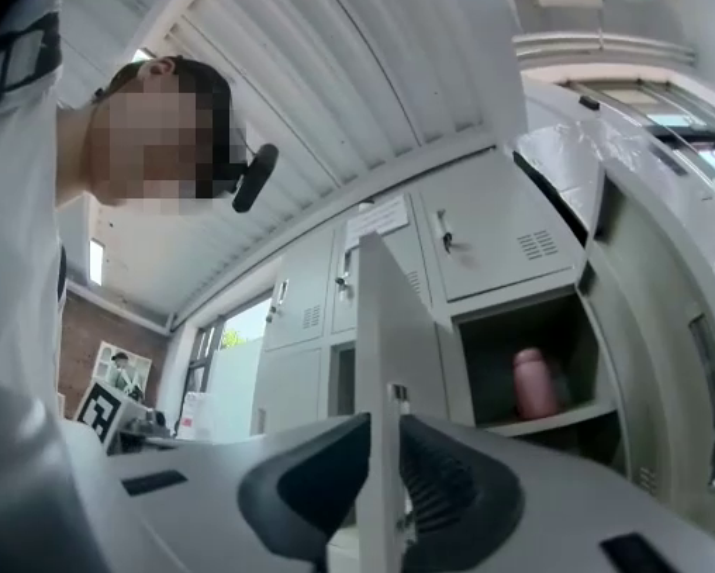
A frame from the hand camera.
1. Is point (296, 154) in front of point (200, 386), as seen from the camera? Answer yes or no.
yes
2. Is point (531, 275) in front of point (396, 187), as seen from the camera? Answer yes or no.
yes
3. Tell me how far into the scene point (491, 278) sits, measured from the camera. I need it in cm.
35.6 centimetres
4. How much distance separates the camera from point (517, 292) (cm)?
31.7 centimetres
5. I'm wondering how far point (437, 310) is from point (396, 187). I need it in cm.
140.7 centimetres
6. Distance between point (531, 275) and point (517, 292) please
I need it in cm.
4.5 centimetres
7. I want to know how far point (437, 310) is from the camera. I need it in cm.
39.3 centimetres
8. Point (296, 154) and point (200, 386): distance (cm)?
311.0 centimetres
